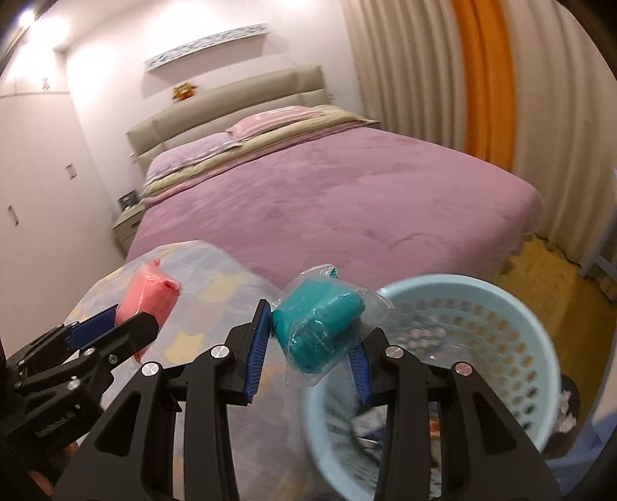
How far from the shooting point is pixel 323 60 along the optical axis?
6.102 ft

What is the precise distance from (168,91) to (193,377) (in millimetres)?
2388

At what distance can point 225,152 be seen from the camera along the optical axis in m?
1.392

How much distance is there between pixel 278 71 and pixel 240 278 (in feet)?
7.271

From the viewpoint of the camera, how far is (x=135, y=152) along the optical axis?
5.048 ft

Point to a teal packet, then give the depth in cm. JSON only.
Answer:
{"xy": [318, 328], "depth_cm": 8.2}

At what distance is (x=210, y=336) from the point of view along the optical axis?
0.237 metres

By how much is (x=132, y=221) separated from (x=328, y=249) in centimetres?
188.9

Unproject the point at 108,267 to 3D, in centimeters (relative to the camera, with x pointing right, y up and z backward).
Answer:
(-161.3, -13.4, -140.2)

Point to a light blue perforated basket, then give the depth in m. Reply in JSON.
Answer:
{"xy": [501, 339], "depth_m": 0.208}

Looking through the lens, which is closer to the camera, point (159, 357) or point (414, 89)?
point (159, 357)

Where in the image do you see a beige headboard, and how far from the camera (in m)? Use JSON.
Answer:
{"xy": [231, 104], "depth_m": 1.682}

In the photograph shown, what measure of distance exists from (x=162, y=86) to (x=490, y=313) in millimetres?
2496

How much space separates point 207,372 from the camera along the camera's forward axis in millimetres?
64

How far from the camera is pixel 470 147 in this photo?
131.2 cm

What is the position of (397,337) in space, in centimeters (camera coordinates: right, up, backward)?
(11.9, -11.5, -28.7)

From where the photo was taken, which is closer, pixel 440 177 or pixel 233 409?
pixel 233 409

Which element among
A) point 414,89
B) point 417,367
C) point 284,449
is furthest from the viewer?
point 414,89

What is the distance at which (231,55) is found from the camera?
154.0 cm

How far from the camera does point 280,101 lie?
1.814m

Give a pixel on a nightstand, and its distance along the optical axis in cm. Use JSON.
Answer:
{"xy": [125, 227], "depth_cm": 161.4}

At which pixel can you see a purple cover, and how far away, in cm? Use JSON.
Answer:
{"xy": [347, 193], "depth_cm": 80.6}
